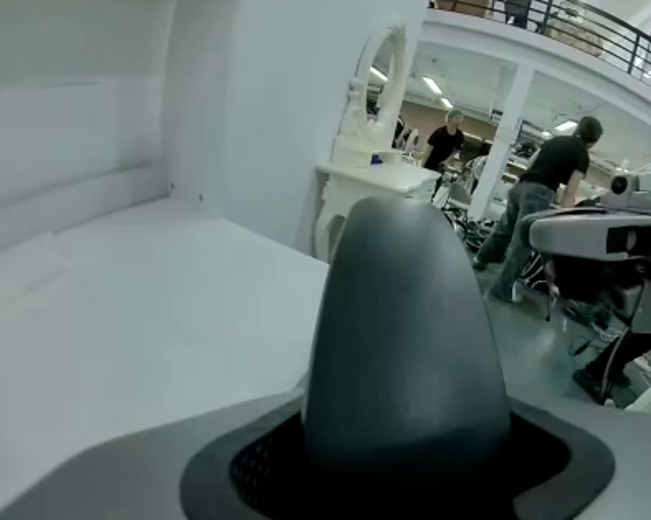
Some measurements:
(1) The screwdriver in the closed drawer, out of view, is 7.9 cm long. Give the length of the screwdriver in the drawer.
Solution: 7.9 cm
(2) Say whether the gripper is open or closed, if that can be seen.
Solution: It isn't clear from this view whether the gripper is open or closed.
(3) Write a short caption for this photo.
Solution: Wrist-camera view of a busy robotics workspace
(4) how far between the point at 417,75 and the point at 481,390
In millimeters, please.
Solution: About 4982mm.
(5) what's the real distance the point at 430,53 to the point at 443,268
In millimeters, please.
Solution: About 4448mm.
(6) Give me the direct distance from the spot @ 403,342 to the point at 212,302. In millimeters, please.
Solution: About 303mm.
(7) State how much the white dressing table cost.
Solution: Can't tell from the photo.
